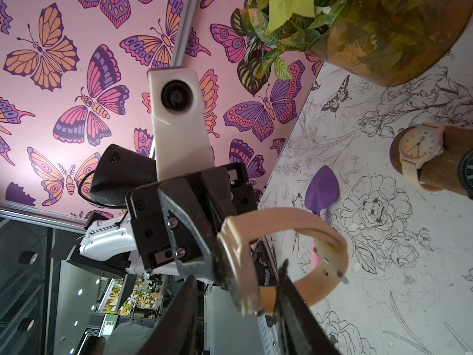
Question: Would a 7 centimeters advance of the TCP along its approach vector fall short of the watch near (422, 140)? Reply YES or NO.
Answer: YES.

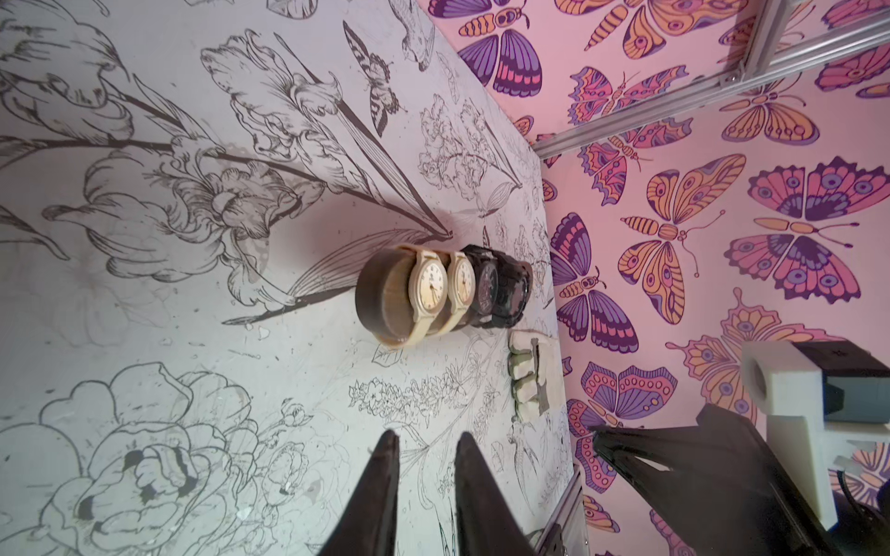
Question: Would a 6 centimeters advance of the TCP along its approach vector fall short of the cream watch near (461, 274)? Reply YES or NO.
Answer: YES.

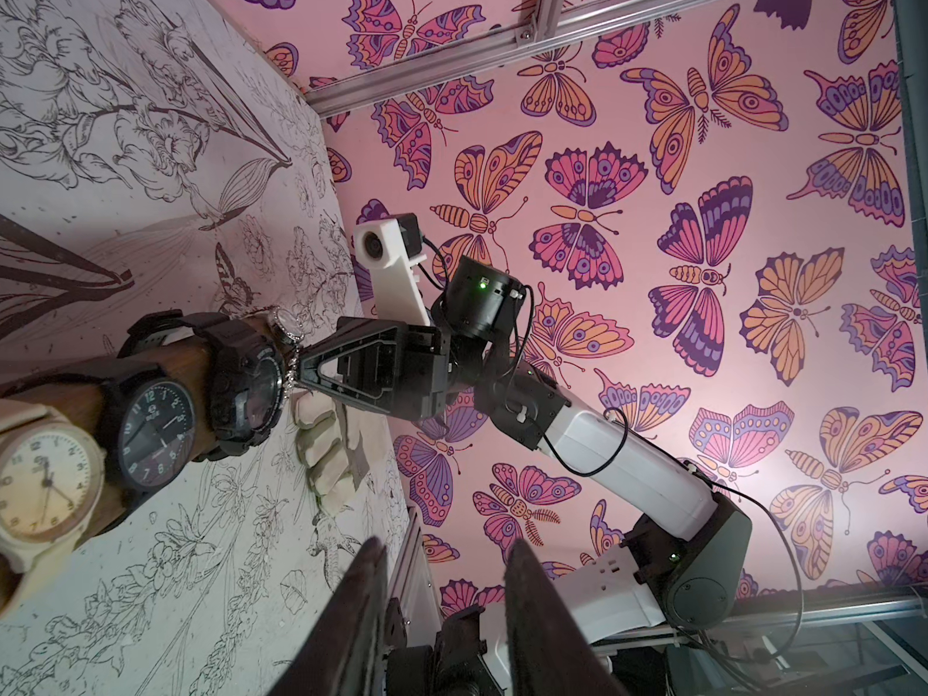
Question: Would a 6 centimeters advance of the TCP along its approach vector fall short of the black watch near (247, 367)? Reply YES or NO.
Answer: YES.

